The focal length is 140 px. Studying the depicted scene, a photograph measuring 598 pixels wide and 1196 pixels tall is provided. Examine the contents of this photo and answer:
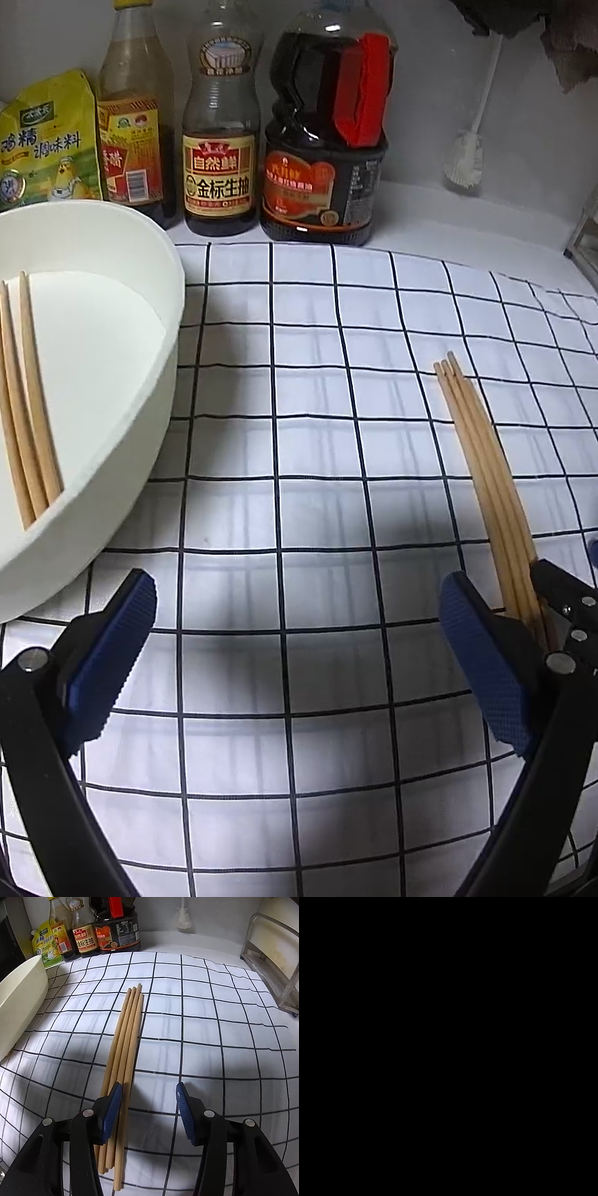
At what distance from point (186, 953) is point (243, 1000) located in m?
0.189

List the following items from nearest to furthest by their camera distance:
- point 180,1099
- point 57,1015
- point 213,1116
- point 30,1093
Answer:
point 213,1116, point 180,1099, point 30,1093, point 57,1015

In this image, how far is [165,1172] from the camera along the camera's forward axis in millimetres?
86

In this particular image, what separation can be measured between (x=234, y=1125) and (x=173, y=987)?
192 mm

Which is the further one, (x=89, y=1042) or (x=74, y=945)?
(x=74, y=945)

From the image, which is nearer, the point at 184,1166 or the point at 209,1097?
the point at 184,1166

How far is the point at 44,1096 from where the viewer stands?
0.126m

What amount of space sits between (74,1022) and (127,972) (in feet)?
0.413

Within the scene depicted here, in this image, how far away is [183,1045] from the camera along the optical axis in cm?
15.0

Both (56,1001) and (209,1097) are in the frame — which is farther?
(56,1001)

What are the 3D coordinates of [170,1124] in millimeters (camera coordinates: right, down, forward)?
(18, 69, 111)

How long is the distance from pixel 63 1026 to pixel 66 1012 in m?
0.027

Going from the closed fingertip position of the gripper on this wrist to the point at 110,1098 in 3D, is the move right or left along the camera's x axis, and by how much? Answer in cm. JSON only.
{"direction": "left", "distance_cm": 2.8}

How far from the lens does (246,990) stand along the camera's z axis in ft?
0.607

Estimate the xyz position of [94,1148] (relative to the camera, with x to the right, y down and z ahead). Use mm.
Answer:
(-51, 93, 99)

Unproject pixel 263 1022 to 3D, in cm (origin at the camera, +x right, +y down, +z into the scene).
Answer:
(16.2, -3.7, 15.1)

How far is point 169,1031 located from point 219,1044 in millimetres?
60

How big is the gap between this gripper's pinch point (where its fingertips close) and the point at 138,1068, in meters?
0.027

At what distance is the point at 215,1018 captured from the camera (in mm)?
165

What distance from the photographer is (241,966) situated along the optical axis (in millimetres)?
258

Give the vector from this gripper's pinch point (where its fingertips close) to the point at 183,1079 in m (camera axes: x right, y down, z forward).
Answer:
(0.032, -0.012, 0.005)

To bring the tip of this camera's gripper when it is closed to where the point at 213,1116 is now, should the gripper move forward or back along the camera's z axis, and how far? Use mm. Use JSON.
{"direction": "back", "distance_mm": 58}

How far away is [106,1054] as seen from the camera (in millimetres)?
149

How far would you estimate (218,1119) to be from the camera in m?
0.066

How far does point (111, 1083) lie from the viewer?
13.0 cm

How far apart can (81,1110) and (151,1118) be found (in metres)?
0.070

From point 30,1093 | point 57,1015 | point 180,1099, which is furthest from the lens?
point 57,1015
